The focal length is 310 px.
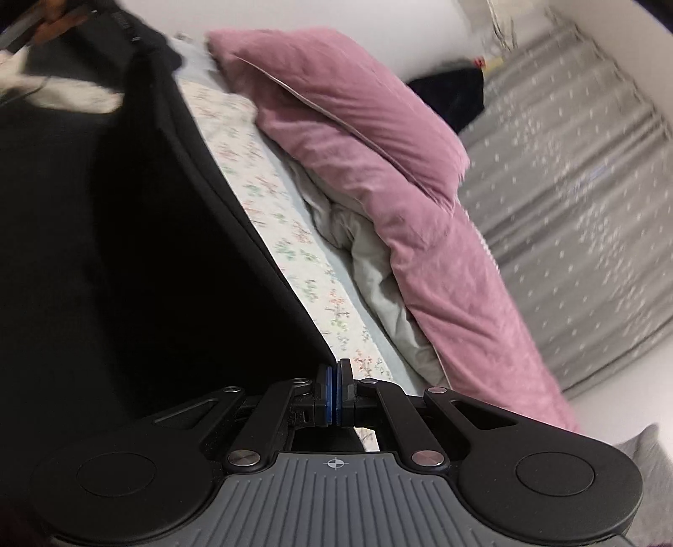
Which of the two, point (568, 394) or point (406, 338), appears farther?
point (568, 394)

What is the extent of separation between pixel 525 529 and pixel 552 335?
2365mm

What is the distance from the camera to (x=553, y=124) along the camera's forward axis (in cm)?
163.4

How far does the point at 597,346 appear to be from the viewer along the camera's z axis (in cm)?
165.8

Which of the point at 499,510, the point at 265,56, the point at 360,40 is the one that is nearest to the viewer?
the point at 499,510

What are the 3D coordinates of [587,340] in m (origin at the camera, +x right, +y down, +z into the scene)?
(1.761, 0.338, 1.702)

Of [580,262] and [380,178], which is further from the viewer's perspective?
[580,262]

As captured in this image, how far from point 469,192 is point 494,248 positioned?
449 mm

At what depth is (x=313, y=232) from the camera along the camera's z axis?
601 millimetres

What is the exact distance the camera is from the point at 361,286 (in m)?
0.603

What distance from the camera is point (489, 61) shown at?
1.803 metres

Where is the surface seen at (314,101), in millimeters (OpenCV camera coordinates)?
(-57, -424, 601)

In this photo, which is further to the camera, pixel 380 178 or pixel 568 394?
pixel 568 394

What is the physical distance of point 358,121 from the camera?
603 millimetres

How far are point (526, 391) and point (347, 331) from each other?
419 millimetres

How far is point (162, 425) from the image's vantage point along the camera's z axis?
6.6 centimetres

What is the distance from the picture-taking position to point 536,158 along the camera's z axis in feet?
5.785

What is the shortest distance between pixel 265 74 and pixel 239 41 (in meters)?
0.192

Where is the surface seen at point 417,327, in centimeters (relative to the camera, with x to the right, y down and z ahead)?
(14.9, 6.8, 59.3)

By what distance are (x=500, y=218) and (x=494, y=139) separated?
60.5 cm

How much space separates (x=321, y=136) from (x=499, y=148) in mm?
1911

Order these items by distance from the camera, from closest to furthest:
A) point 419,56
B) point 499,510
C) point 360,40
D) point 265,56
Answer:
point 499,510
point 265,56
point 360,40
point 419,56

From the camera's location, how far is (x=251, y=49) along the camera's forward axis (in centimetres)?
57.3
